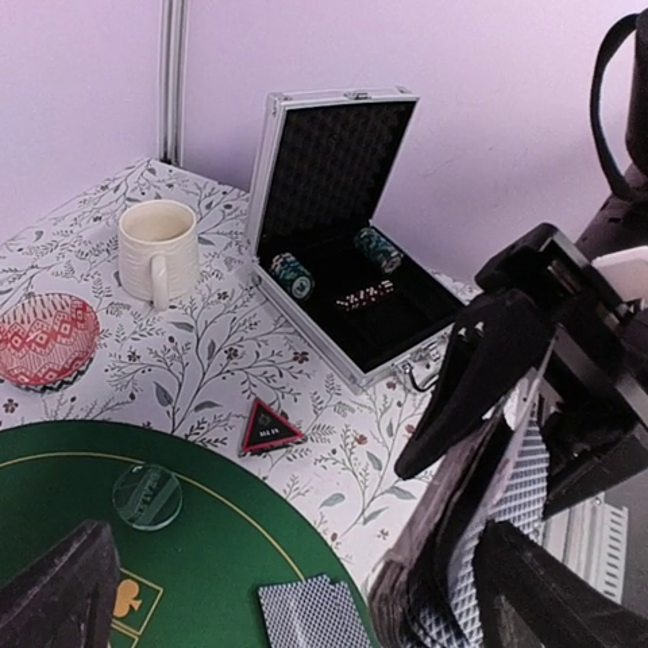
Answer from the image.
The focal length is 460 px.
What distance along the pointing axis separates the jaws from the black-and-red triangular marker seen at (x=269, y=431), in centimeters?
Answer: 27.6 centimeters
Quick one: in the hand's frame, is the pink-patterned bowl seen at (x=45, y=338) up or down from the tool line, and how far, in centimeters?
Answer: Down by 12.2 centimeters
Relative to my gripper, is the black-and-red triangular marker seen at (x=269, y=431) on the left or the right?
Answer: Left
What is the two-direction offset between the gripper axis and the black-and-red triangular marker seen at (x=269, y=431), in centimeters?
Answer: Left by 2.5 centimeters / down by 19.2 centimeters
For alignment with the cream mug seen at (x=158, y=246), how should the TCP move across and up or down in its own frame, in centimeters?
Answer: Left by 14.6 centimeters / down by 4.6 centimeters
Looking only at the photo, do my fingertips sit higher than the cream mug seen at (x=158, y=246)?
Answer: No
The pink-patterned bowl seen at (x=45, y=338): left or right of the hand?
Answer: Left
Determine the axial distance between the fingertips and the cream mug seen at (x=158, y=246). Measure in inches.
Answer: 15.5 inches
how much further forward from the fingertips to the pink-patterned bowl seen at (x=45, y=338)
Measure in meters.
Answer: 0.328 meters
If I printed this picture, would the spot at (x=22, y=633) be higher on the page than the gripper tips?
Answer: No
